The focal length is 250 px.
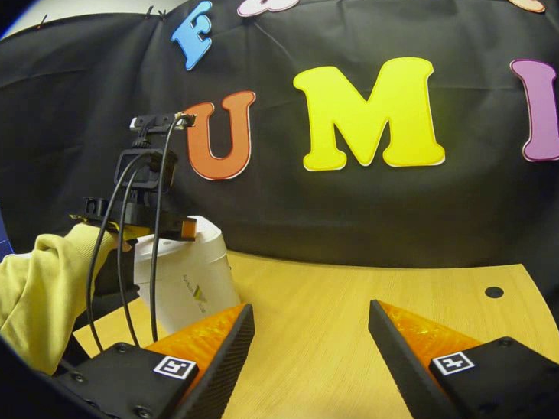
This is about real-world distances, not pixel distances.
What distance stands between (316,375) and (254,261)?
548mm

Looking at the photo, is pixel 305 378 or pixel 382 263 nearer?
pixel 305 378

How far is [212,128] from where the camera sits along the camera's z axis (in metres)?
0.763

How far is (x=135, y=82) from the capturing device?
31.93 inches

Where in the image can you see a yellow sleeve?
(34, 282)

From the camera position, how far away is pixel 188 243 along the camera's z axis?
385 mm

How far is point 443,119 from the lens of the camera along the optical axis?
0.432 meters

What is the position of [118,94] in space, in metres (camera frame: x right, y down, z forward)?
(-0.714, -0.529, 0.757)

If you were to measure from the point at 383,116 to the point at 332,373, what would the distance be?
0.641 meters

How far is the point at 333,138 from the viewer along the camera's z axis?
587mm

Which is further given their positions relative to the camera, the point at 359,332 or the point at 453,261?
the point at 453,261

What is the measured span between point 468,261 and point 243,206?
0.718m

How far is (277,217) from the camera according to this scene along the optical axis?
2.420 feet

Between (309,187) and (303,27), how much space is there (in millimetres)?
560

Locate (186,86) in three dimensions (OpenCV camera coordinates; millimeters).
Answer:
(-377, -525, 788)

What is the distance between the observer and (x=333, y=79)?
534 mm

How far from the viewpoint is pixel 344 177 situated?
0.605 metres

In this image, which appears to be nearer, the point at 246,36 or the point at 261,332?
the point at 261,332
